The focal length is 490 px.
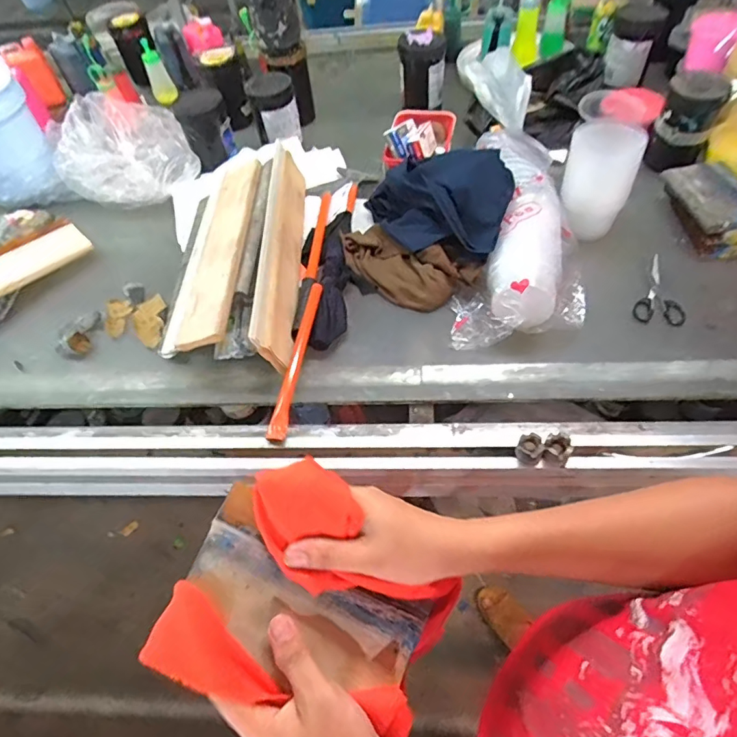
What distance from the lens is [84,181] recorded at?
101.8 cm

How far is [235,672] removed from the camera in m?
0.345

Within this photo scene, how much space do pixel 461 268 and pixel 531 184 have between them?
0.190m

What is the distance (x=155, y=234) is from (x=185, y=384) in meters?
0.398

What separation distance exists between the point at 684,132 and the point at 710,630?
95.1 cm

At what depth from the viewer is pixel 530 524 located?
1.232ft

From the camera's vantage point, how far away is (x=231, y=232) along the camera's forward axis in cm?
88.6

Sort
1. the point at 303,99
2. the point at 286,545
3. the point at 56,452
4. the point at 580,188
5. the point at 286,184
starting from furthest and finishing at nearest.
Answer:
the point at 303,99 > the point at 286,184 > the point at 580,188 > the point at 56,452 > the point at 286,545

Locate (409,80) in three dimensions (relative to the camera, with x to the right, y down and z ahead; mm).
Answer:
(91, -645, 1104)

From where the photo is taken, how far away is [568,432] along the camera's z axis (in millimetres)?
718

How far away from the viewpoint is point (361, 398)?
31.01 inches

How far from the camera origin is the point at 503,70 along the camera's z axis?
1027mm

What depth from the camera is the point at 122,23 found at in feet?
4.024

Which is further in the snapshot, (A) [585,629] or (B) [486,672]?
(B) [486,672]

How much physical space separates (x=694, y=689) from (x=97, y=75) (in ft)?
4.857

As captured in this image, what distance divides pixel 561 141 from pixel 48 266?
42.84 inches

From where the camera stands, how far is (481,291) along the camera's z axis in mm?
854

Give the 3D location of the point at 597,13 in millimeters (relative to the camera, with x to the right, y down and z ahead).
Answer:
(523, -810, 1127)

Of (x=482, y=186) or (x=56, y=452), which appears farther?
(x=482, y=186)

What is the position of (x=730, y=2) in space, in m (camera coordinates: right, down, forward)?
(0.846, -0.855, 1.154)

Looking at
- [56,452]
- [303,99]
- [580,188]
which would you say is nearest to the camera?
[56,452]

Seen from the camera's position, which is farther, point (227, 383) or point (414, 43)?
point (414, 43)

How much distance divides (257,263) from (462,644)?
104.5 cm
